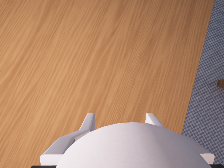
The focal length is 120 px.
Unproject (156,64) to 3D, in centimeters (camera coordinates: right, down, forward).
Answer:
(14.0, -5.9, 38.3)

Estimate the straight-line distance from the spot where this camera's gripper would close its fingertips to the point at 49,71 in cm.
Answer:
31.9

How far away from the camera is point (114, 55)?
0.38m

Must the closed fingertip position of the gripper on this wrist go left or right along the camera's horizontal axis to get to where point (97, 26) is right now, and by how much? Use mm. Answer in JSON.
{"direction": "left", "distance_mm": 55}

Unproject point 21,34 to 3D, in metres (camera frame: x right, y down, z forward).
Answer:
(-0.283, -0.156, 0.386)

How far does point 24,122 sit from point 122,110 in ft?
0.90

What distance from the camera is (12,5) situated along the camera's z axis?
40.4 cm

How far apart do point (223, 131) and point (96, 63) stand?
1.31m

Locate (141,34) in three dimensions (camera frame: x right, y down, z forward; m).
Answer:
(0.096, -0.160, 0.400)

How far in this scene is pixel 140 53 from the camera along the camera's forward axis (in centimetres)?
38.8

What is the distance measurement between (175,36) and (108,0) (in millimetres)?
256

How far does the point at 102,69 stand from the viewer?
1.228 ft

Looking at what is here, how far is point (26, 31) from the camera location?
15.29 inches

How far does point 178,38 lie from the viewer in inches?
15.82

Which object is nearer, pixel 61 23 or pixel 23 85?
pixel 23 85

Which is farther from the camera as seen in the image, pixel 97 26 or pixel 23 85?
pixel 97 26

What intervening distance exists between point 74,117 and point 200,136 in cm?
117.4

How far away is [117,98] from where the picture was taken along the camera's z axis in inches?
14.14

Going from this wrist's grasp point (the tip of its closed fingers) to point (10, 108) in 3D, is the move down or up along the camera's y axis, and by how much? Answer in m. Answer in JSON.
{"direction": "down", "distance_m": 0.030}

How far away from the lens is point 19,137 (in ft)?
1.09

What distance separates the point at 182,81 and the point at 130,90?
0.16 m

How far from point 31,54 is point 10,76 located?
0.09 meters

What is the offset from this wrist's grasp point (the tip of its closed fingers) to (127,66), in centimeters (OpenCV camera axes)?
(4.0, -9.5, 25.1)

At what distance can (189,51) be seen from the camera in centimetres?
39.5
